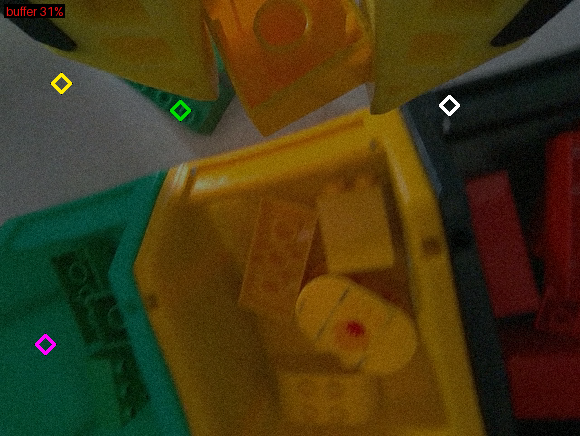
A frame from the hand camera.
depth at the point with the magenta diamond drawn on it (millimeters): 218
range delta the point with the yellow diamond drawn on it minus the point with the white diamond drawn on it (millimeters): 83
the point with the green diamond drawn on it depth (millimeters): 191
